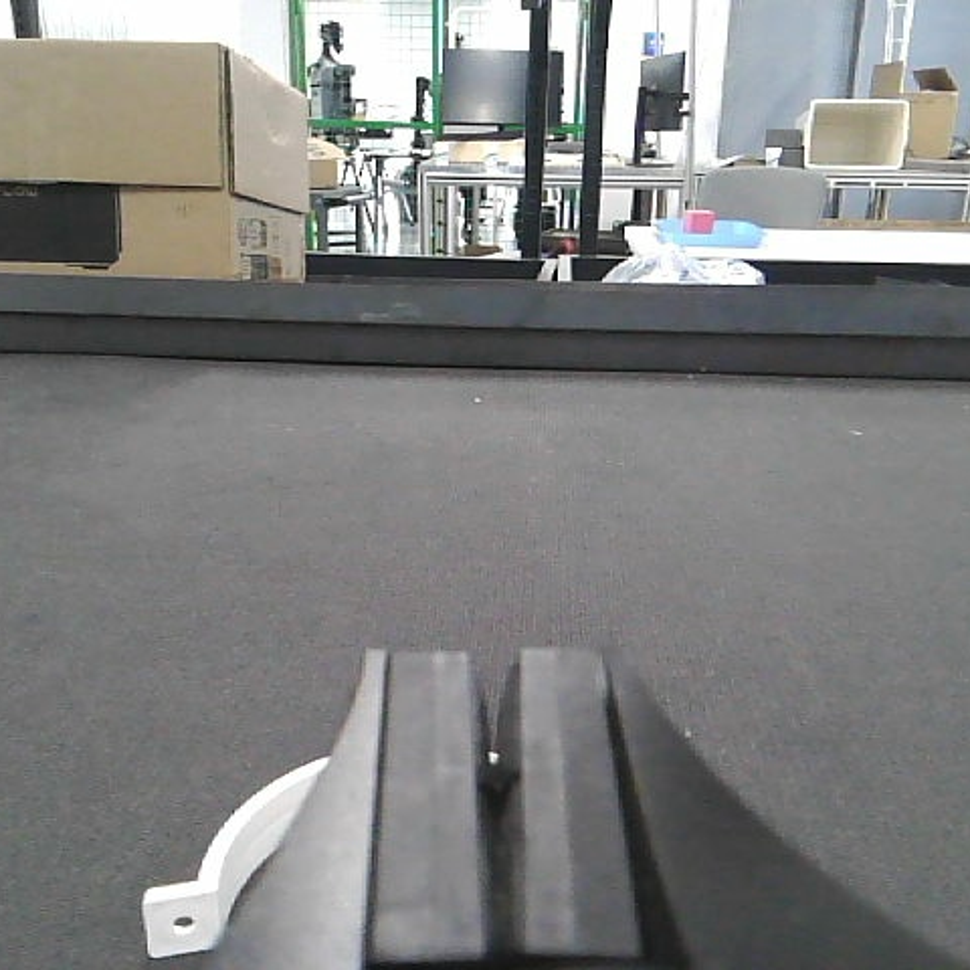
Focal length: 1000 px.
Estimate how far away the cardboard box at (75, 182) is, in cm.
90.9
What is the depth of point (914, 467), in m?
0.698
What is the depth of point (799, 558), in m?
0.555
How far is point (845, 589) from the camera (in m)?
0.521
